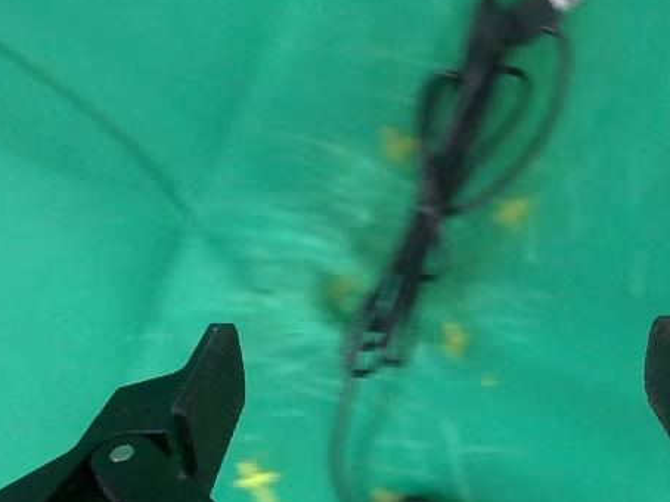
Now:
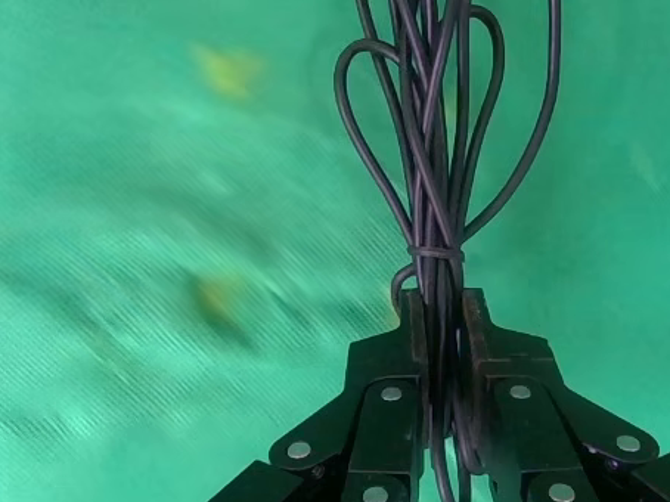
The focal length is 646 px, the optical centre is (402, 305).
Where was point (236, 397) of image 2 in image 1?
[327, 364]
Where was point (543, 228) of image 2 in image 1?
[562, 307]
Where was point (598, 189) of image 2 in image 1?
[604, 292]
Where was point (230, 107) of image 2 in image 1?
[392, 169]
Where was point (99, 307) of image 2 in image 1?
[261, 276]
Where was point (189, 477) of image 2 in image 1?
[275, 411]
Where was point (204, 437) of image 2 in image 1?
[295, 386]
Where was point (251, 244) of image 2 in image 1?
[373, 263]
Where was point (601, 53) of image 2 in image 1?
[633, 203]
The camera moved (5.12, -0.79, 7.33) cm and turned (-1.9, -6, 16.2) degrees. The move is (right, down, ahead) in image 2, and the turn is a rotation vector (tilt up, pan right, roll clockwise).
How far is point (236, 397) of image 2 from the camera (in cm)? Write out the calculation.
Same point in image 1: (327, 364)
Lens distortion: small
Corrected for the turn = (327, 364) rotated by (1.9, 6, -16.2) degrees = (410, 351)
Disparity in x = 410 - 236 = 174 px
Pixels from centre = 410 - 402 = 8 px
Depth = (focal length * move right - pixels from centre * move ahead) / disparity = (646 * 5.12 - 8 * 7.33) / 174 = (3307.52 - 58.64) / 174 = 3248.88 / 174 = 18.7 cm
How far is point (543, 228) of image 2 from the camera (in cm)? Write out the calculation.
Same point in image 1: (562, 307)
Lens distortion: small
Corrected for the turn = (562, 307) rotated by (1.9, 6, -16.2) degrees = (626, 230)
Disparity in x = 626 - 543 = 83 px
Pixels from centre = 626 - 402 = 224 px
Depth = (focal length * move right - pixels from centre * move ahead) / disparity = (646 * 5.12 - 224 * 7.33) / 83 = (3307.52 - 1641.92) / 83 = 1665.6 / 83 = 20.1 cm
